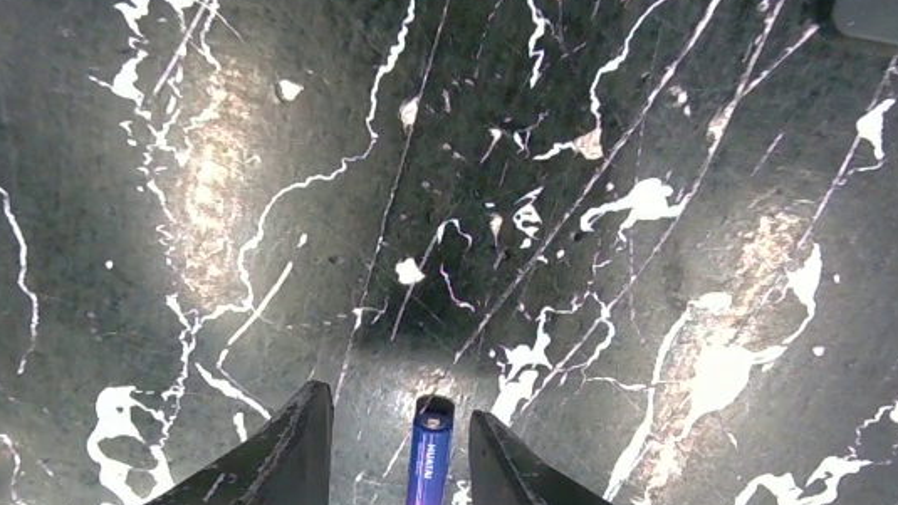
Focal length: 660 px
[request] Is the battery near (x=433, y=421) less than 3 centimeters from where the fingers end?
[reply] yep
